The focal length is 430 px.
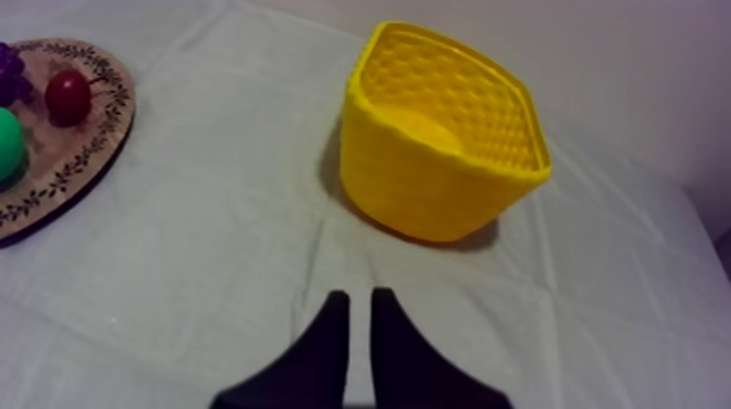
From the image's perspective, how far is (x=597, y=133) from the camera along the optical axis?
675mm

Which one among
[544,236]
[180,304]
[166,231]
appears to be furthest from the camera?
[544,236]

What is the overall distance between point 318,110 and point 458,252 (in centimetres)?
21.0

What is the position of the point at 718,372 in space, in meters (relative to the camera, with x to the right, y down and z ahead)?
(0.450, 0.220, 0.391)

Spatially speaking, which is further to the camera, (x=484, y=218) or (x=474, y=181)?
(x=484, y=218)

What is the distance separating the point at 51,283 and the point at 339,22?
51.9 centimetres

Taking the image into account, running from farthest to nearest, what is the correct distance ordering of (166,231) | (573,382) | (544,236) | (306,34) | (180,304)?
(306,34)
(544,236)
(573,382)
(166,231)
(180,304)

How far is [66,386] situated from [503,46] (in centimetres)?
66.4

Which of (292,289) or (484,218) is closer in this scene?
(292,289)

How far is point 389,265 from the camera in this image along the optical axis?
0.34 m

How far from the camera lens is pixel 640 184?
628 mm

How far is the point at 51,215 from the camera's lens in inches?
9.92

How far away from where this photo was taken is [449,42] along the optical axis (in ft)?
1.44

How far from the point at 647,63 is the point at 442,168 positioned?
549 millimetres

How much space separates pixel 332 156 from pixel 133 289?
0.22 metres

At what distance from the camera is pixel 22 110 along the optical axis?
0.977 ft

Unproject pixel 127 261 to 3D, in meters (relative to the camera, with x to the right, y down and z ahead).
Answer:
(-0.175, 0.039, 0.258)

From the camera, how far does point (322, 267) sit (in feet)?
1.04

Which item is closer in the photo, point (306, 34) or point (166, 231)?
point (166, 231)

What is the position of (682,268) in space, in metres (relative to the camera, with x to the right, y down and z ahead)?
(0.459, 0.094, 0.512)

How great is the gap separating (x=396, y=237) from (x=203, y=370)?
0.19 m

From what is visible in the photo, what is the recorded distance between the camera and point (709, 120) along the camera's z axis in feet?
2.06

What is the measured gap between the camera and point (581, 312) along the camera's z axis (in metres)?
0.38
